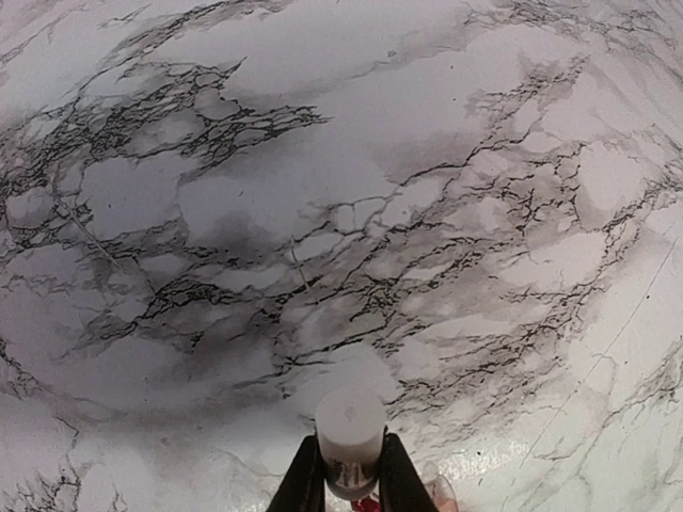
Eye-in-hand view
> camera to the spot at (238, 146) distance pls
From the lens, the spot at (238, 146) is about 15 cm away.
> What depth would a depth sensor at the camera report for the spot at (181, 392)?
The photo places the spot at (181, 392) at a depth of 14 cm.
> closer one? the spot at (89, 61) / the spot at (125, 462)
Depth-wise, of the spot at (89, 61) and the spot at (125, 462), the nearer is the spot at (125, 462).
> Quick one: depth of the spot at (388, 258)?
The spot at (388, 258) lies at roughly 15 cm from the camera.
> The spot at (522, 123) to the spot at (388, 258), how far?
From the spot at (522, 123) to the spot at (388, 258) it is 11 cm.
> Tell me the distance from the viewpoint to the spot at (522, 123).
In camera coordinates, the spot at (522, 123) has a depth of 17 cm.
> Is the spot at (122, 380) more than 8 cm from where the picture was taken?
Yep.
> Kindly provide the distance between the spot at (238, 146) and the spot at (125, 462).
Between the spot at (238, 146) and the spot at (125, 462), the distance is 16 cm.
